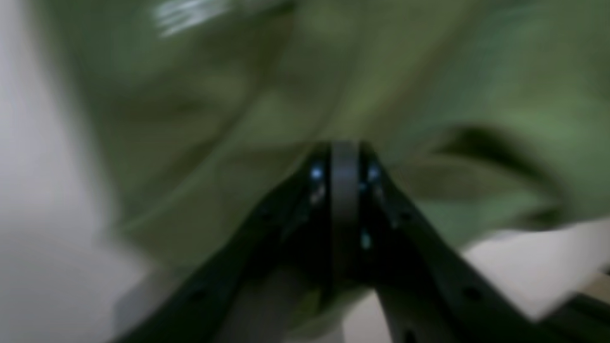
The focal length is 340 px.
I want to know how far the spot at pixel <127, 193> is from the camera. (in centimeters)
11.9 centimeters.
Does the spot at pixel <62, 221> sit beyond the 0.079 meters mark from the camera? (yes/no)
Yes.
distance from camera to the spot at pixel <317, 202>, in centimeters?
9.4 centimeters.
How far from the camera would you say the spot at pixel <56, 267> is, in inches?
4.7 inches.
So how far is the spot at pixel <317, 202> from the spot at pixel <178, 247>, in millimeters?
55 millimeters.
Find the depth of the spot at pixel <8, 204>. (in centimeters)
11.6 centimeters.
